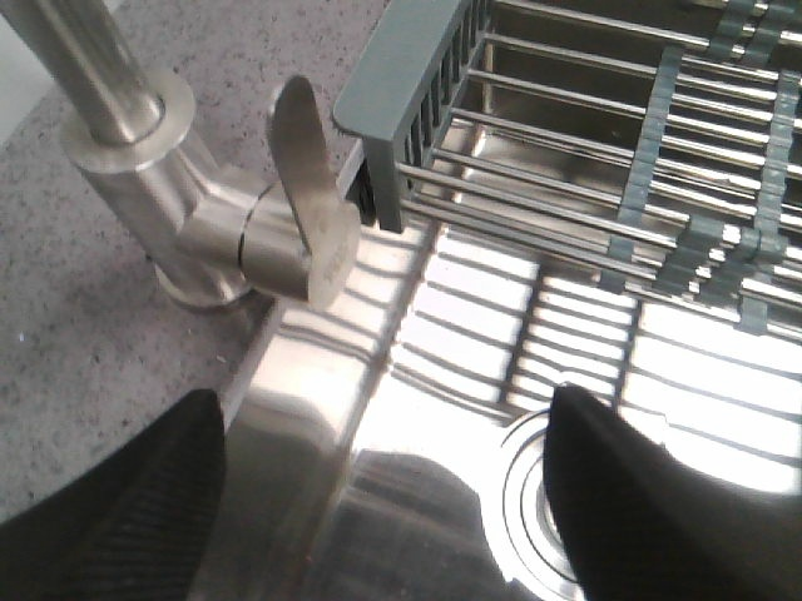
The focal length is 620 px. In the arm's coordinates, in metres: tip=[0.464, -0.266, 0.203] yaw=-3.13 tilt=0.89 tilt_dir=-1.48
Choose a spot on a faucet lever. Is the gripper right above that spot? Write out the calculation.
Faucet lever: pixel (308, 208)
Where the gripper would land: (418, 560)
Gap right in the picture ~ -0.028 m
Gap up in the picture ~ 0.082 m
Picture right, in the arm's axes = (cos(yaw), sin(yaw)) = (cos(-3.13), sin(-3.13)) = (-1.000, -0.012)
Picture up, in the arm's axes = (-sin(yaw), cos(yaw)) = (0.012, -1.000)
Move = gap right * picture right + gap up * picture up = -0.028 * (-1.000, -0.012) + 0.082 * (0.012, -1.000) = (0.029, -0.082) m
New position = tip + move = (0.464, -0.266) + (0.029, -0.082) = (0.493, -0.348) m
Distance to move = sqrt(0.029**2 + (-0.082)**2) = 0.087 m
Lined up (within 0.02 m)? 0.087 >= 0.02, so no
